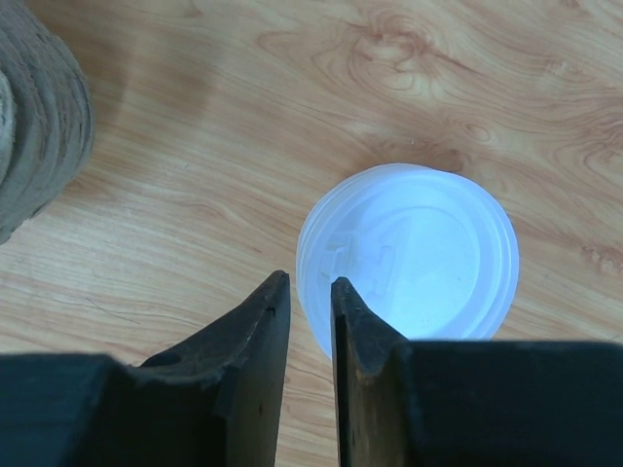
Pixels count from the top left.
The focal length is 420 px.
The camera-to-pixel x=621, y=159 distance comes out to 20.1 cm.
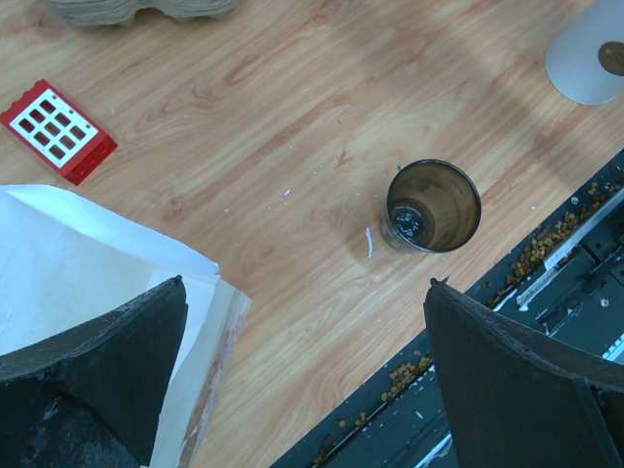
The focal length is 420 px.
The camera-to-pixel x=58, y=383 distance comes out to 7.1 cm.
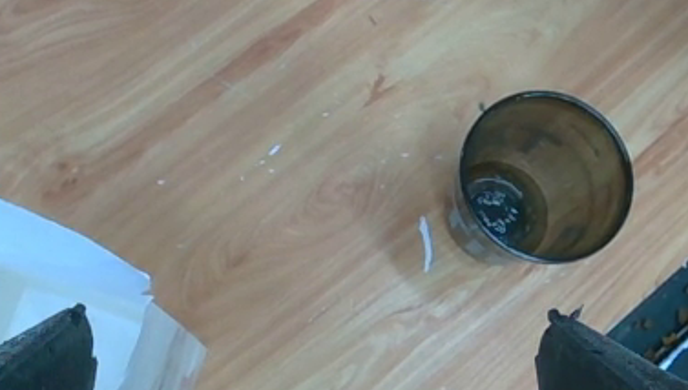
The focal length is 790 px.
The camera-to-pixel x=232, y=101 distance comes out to 48.3 cm.
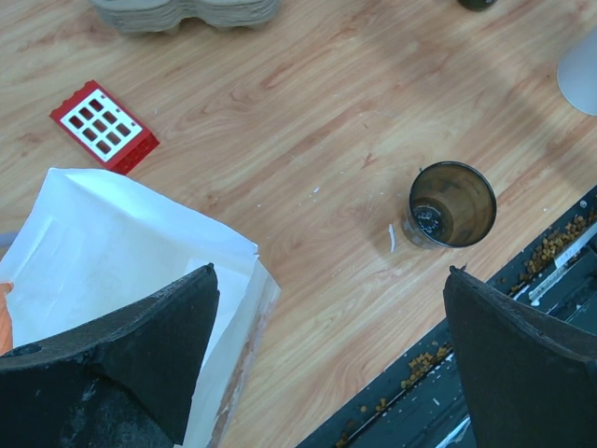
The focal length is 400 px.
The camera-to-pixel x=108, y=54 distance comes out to 52.7 cm.
